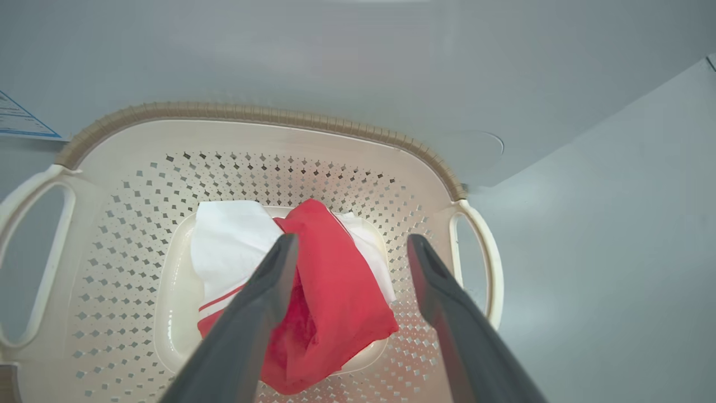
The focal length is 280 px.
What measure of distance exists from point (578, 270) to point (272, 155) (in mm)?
458

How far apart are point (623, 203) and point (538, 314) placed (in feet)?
1.015

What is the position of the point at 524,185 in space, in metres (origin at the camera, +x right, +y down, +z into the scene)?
(0.265, -0.015, 0.431)

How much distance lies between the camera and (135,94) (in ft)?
0.606

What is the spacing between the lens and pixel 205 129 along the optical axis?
192 mm

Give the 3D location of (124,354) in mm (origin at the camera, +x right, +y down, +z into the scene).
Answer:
(-187, 127, 208)

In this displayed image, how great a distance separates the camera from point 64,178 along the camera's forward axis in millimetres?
163

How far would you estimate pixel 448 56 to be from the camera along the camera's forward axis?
0.549 ft

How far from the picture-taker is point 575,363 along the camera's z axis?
1.119 feet

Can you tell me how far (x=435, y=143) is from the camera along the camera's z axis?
268mm

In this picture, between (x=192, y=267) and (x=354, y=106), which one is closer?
(x=354, y=106)

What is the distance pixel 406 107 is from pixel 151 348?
0.305m

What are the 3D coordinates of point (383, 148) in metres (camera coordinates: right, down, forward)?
(0.019, -0.035, 0.206)

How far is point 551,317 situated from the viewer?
35.6 cm

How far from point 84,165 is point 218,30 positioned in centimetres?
12.8

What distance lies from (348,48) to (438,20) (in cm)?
5.1

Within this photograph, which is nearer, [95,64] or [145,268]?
[95,64]

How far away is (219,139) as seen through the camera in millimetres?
201

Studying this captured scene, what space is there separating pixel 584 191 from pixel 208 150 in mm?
569

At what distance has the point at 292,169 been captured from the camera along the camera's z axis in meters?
0.234

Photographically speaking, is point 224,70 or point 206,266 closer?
point 224,70
